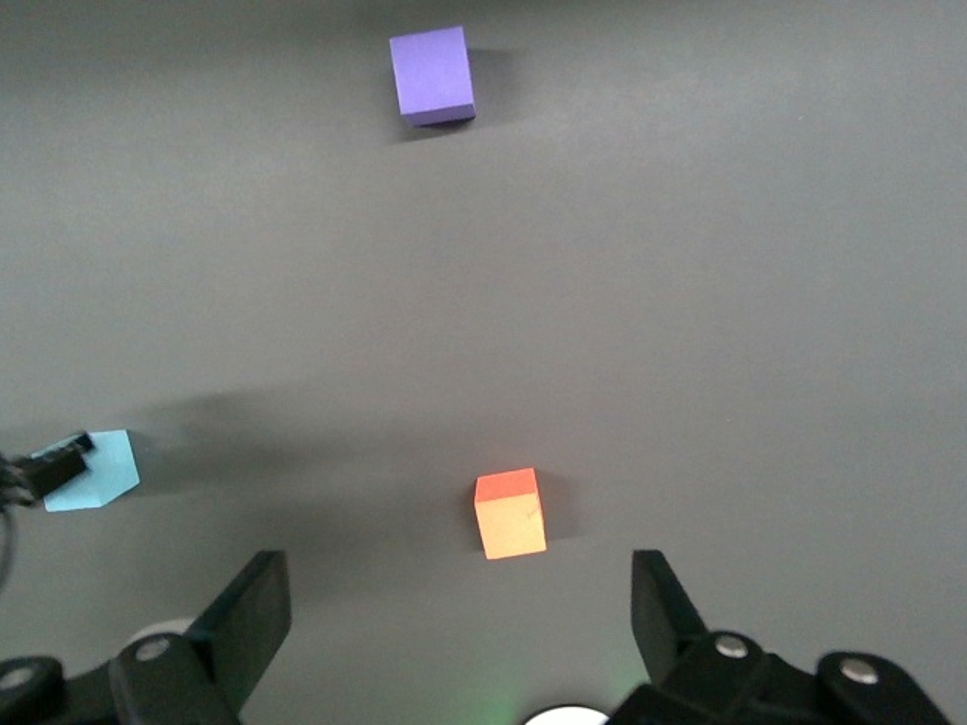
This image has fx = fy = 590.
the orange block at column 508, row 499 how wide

Something like 2.4 inches.

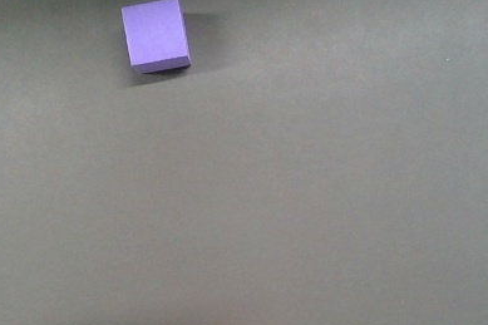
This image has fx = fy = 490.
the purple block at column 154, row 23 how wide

Something like 2.5 inches.

